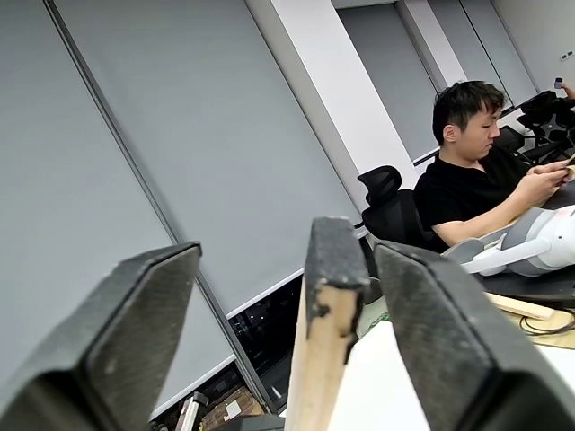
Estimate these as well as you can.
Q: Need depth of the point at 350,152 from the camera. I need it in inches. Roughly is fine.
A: Looks like 66in.
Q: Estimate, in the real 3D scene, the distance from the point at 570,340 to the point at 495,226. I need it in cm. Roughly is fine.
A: Straight line: 58cm.
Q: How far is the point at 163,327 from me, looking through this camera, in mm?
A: The depth is 74mm.
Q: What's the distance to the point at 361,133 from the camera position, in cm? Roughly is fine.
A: About 171cm from the camera.
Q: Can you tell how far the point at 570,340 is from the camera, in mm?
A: Roughly 386mm.
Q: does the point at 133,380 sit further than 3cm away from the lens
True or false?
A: true
